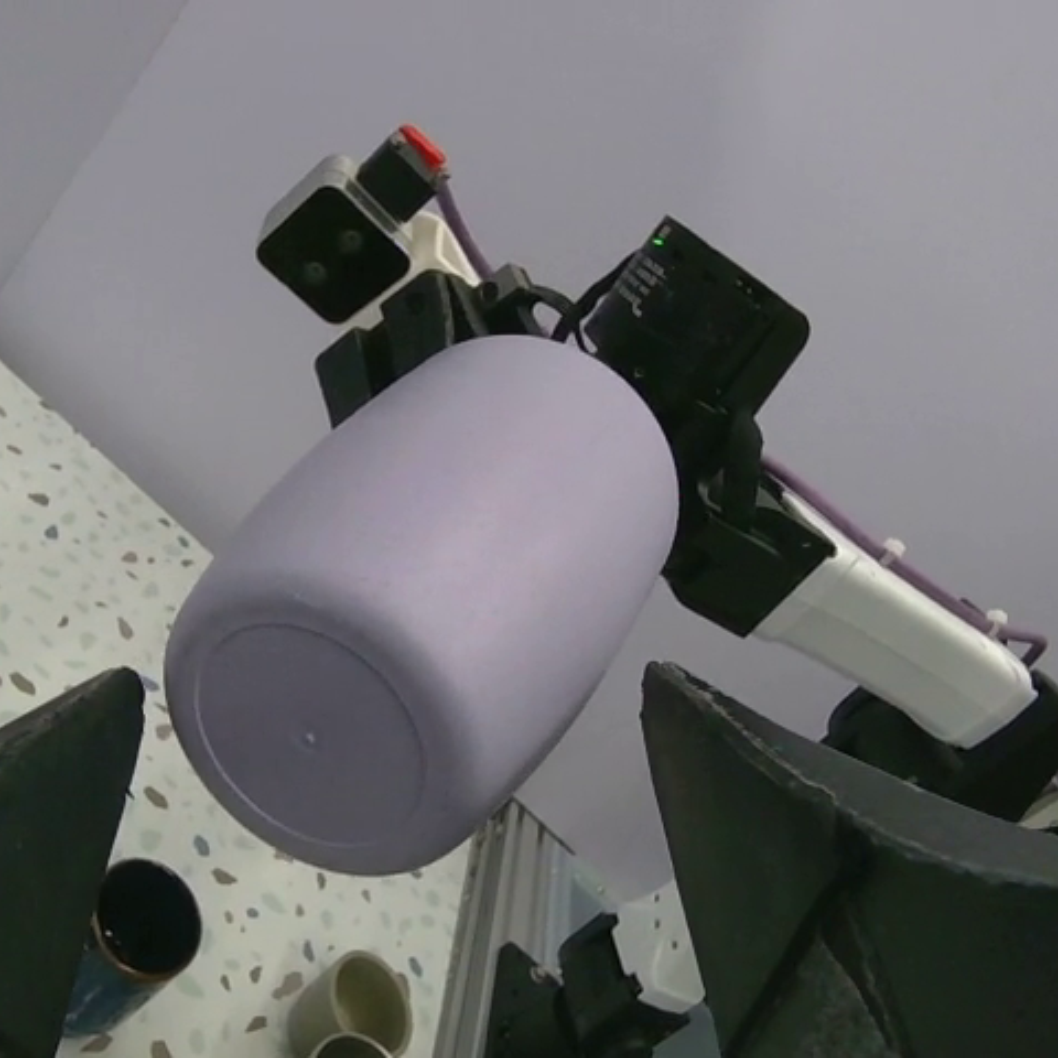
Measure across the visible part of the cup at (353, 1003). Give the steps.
Real span ≈ 7.3 cm
Opposite edges: (296, 1003), (408, 1003)
Apparent span = 408 − 296 = 112 px
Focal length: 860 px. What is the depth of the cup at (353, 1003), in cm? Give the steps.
Distance from the camera = focal length × real span ÷ apparent span = 860 × 7.3 ÷ 112 = 56.1 cm
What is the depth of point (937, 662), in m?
0.422
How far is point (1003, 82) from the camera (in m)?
0.641
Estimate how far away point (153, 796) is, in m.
0.591
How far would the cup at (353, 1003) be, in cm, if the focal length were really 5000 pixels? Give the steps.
Distance from the camera = focal length × real span ÷ apparent span = 5000 × 7.3 ÷ 112 = 325.9 cm
